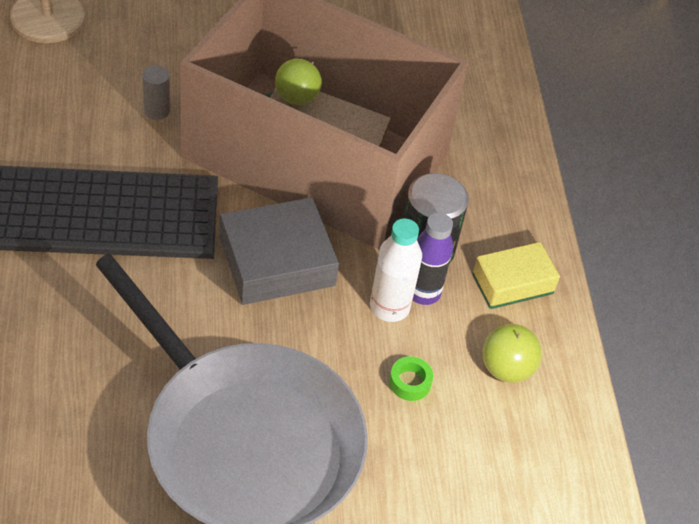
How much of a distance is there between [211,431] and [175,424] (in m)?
0.041

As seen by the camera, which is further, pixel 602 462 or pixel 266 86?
pixel 266 86

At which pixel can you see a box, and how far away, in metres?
(278, 250), 1.540 metres

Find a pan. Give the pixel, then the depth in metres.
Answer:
(248, 427), 1.433 metres

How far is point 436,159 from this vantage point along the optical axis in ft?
5.502

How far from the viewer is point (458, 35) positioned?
6.176ft

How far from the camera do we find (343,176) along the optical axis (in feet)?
5.083

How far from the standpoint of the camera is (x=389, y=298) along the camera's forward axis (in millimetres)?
1512

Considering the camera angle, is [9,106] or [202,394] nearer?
[202,394]

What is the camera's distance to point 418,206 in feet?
4.993

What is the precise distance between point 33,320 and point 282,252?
30.6 centimetres

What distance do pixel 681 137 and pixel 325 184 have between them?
4.974 ft

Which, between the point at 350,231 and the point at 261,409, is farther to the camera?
the point at 350,231

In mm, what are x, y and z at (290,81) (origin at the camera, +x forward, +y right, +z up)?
(1631, -75, 232)

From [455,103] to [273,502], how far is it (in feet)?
1.886

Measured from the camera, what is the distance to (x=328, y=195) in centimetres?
158.8

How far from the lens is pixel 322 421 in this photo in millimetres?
1448

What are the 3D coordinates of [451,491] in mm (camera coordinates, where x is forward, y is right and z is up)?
(1412, 113, -256)

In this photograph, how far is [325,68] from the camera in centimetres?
171.7
